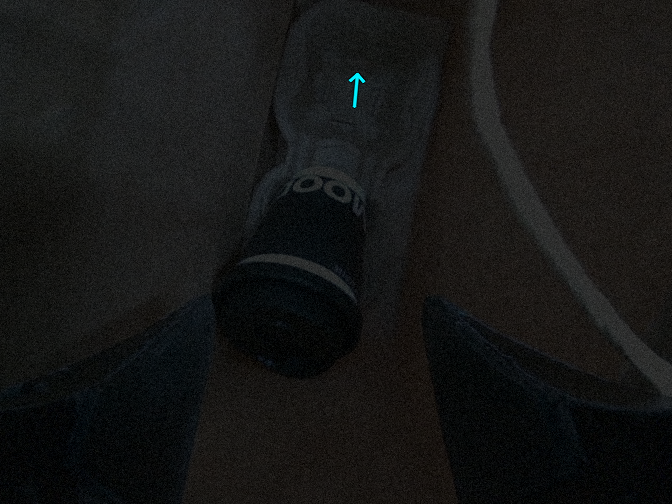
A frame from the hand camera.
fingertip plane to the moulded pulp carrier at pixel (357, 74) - 211 mm
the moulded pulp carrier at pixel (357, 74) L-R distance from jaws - right by 26 mm
